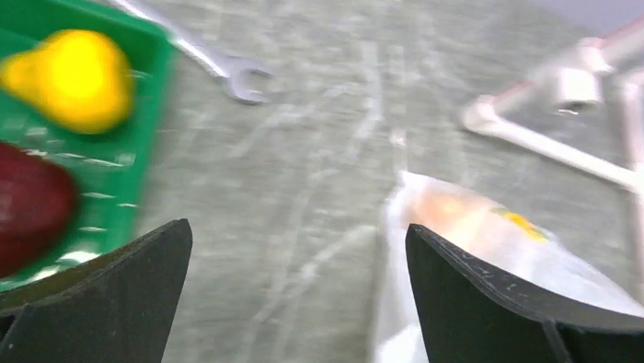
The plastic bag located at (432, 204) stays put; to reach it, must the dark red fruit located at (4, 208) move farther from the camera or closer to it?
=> Farther.
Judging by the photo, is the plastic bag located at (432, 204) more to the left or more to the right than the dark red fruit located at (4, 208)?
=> Right.
